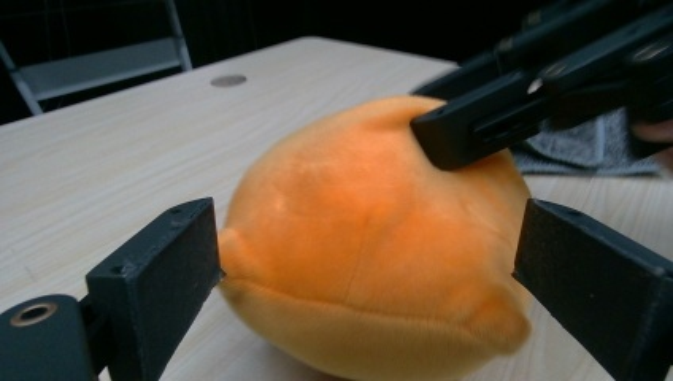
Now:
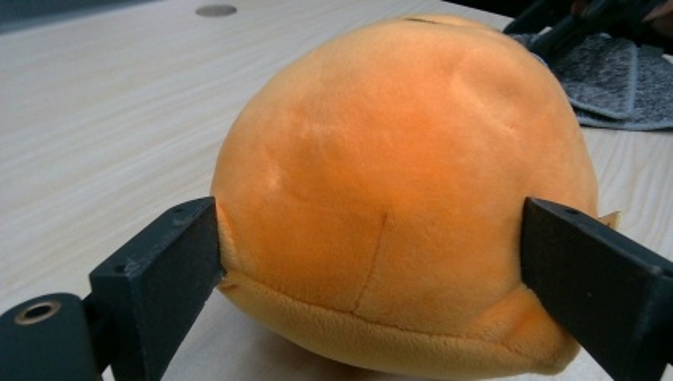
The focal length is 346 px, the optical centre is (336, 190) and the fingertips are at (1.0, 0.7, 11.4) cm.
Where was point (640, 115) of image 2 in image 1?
[610, 162]
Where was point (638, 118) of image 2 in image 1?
[609, 165]
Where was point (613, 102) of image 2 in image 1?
[584, 152]
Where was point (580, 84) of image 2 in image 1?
[552, 138]
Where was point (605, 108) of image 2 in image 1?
[577, 158]
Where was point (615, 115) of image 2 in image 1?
[586, 163]
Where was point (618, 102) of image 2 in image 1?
[588, 152]
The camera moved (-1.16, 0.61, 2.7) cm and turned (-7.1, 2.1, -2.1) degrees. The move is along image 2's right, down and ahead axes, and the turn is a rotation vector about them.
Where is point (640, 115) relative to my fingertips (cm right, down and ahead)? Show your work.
Match in image 1: (610, 162)
Lens distortion: small
With the camera's turn undone = (610, 162) rotated by (7.1, -2.1, 2.1) degrees = (596, 129)
Parallax in x = 596 - 640 = -44 px
Pixels from centre = 596 - 336 = 260 px
Depth = (focal length * move right - pixels from centre * move ahead) / parallax = (346 * (-1.16) - 260 * 2.7) / (-44) = (-401.36 - 702) / (-44) = -1103.36 / (-44) = 25.1 cm
Right of the camera: about 22.3 cm
Down from the camera: about -5.5 cm
Offset = (right, down, depth) - fingertips = (22.3, -5.5, 25.1) - (1.0, 0.7, 11.4) = (21.3, -6.2, 13.7) cm
Would the fingertips close on that exact spot? no
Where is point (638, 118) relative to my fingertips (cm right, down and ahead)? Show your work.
Match in image 1: (609, 165)
Lens distortion: small
With the camera's turn undone = (609, 165) rotated by (7.1, -2.1, 2.1) degrees = (594, 132)
Parallax in x = 594 - 638 = -44 px
Pixels from centre = 594 - 336 = 258 px
Depth = (focal length * move right - pixels from centre * move ahead) / parallax = (346 * (-1.16) - 258 * 2.7) / (-44) = (-401.36 - 696.6) / (-44) = -1097.96 / (-44) = 25.0 cm
Right of the camera: about 22.1 cm
Down from the camera: about -5.3 cm
Offset = (right, down, depth) - fingertips = (22.1, -5.3, 25.0) - (1.0, 0.7, 11.4) = (21.1, -6.0, 13.6) cm
Would the fingertips close on that exact spot? no
